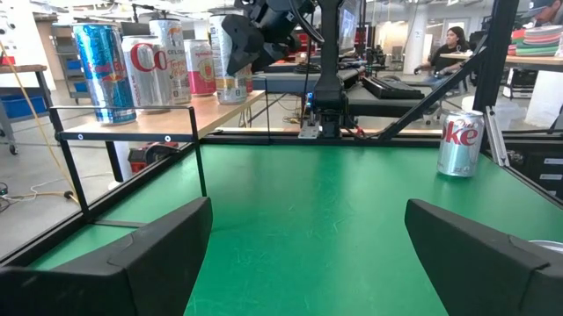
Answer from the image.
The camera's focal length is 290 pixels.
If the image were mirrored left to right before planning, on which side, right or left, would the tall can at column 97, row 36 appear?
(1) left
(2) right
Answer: (2)
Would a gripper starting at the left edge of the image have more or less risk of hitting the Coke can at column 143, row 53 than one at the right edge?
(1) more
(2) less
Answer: (1)
